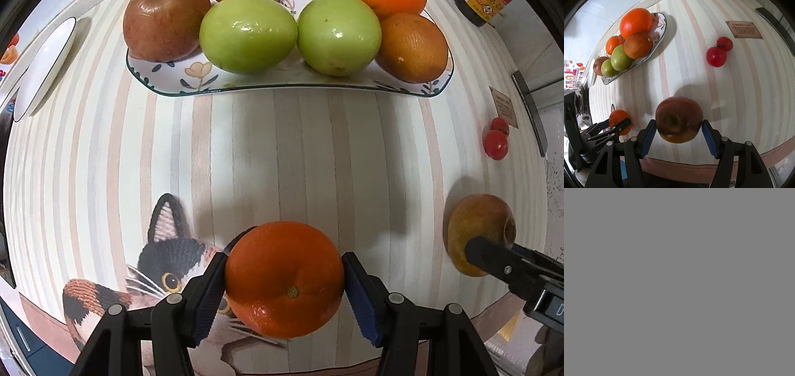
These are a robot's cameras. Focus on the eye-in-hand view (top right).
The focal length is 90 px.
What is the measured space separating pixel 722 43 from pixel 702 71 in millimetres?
58

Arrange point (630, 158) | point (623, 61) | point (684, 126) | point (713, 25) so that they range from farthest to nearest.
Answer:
1. point (623, 61)
2. point (713, 25)
3. point (684, 126)
4. point (630, 158)

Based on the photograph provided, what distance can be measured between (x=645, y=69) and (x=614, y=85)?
138 mm

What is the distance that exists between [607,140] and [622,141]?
6.96 inches

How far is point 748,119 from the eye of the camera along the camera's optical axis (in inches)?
4.37

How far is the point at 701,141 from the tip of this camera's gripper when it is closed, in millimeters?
56

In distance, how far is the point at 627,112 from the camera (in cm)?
20.2

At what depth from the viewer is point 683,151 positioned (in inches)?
6.00

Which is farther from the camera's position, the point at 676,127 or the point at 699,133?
the point at 699,133

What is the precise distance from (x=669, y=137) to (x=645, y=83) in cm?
12.5

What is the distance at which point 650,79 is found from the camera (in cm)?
17.2

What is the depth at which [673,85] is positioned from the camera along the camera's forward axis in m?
0.15

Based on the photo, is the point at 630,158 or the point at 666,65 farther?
the point at 666,65

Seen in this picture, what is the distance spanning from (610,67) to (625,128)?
14.4 cm

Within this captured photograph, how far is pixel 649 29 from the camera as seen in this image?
0.14 metres

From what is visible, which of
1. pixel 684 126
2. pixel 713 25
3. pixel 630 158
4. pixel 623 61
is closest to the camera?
pixel 630 158

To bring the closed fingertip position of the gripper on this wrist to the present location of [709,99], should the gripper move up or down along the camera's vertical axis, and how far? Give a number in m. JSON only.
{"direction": "up", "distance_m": 0.035}

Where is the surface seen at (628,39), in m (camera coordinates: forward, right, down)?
(0.117, -0.090, -0.106)

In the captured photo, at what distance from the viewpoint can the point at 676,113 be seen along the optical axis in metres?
0.10

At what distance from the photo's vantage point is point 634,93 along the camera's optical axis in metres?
0.19

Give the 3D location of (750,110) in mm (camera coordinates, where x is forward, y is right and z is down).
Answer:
(109, 117, 19)

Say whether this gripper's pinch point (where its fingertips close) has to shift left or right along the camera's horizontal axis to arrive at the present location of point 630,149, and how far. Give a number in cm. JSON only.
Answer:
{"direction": "left", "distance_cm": 3.7}

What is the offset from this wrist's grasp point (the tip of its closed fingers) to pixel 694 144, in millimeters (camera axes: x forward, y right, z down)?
(15, 27, 46)

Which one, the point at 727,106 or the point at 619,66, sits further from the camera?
the point at 619,66

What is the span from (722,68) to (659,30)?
149 mm

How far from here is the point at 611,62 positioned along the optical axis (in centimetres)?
14.9

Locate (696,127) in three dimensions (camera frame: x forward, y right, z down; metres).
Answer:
(0.098, 0.020, 0.034)
